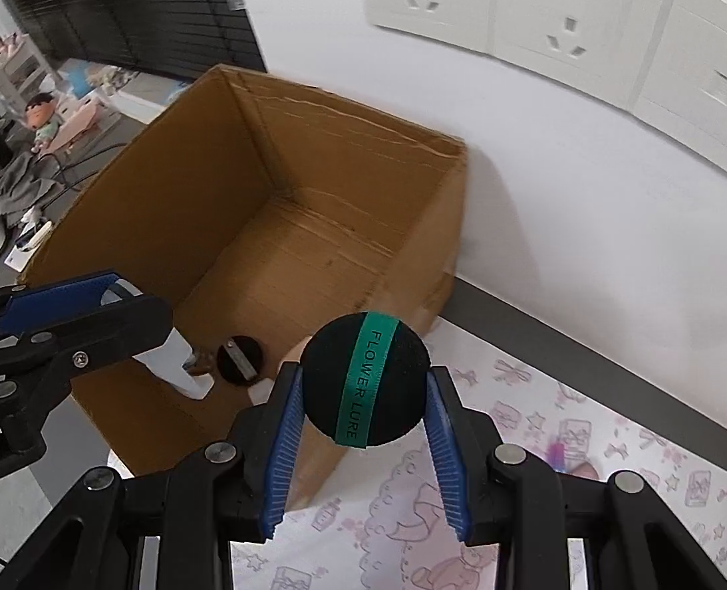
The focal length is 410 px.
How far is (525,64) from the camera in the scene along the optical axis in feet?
0.626

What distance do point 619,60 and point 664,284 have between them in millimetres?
185

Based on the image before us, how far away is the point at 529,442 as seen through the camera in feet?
1.198

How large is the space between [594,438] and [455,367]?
6.64 inches

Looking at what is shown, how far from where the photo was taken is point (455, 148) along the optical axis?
26.4cm

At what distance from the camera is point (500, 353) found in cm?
40.7

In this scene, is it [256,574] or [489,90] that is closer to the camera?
[489,90]

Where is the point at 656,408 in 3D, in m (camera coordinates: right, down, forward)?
(0.320, 0.127, 0.351)

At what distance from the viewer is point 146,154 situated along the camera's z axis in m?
0.334

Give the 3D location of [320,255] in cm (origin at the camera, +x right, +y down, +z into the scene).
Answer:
(-5.0, -4.6, 47.6)

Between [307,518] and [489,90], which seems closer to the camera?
[489,90]

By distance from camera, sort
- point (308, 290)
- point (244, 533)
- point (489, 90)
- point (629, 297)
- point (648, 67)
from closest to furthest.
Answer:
point (244, 533), point (648, 67), point (489, 90), point (629, 297), point (308, 290)

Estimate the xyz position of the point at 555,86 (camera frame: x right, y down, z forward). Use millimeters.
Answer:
(111, -118, 194)

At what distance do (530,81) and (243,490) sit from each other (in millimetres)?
241

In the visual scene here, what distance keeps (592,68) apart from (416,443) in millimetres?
348

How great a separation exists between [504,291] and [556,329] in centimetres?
7.2

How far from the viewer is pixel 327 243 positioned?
1.580 feet

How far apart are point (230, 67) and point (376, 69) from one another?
17.2cm

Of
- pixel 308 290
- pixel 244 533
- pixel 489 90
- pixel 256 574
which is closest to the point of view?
pixel 244 533

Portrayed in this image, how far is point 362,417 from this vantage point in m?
0.118

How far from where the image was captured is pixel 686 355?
29.3cm

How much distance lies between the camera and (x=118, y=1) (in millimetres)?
420

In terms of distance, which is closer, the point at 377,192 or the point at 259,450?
the point at 259,450
